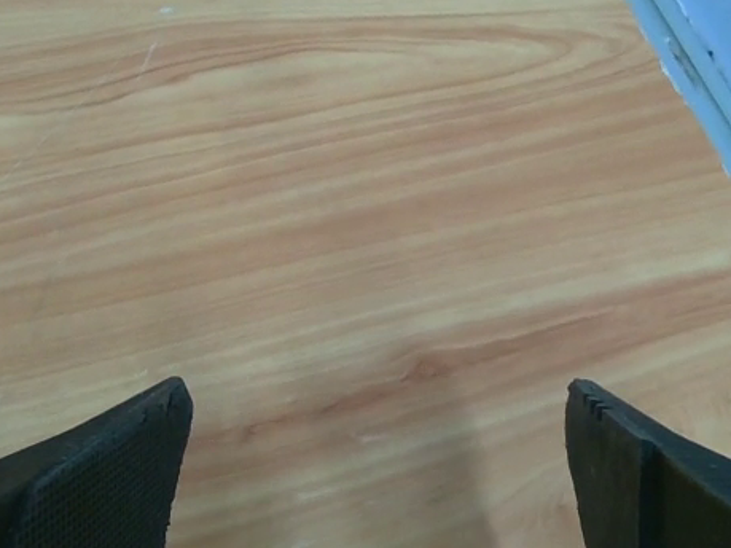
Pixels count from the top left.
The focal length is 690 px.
What depth does the camera see point (727, 32) at?
(1) 55 cm
(2) 34 cm
(3) 21 cm
=> (2)
Could you estimate how far point (58, 532) is from the camera?
(1) 5 cm
(2) 3 cm
(3) 9 cm
=> (3)
how far away is point (327, 195) from the camera in this shot
(1) 15 cm
(2) 22 cm
(3) 34 cm
=> (2)
Distance of point (204, 222) from the lens?
(1) 14 cm
(2) 21 cm
(3) 51 cm
(4) 33 cm
=> (2)
Please tell me the depth of point (303, 150) as seen from the camera.
(1) 11 cm
(2) 6 cm
(3) 23 cm
=> (3)
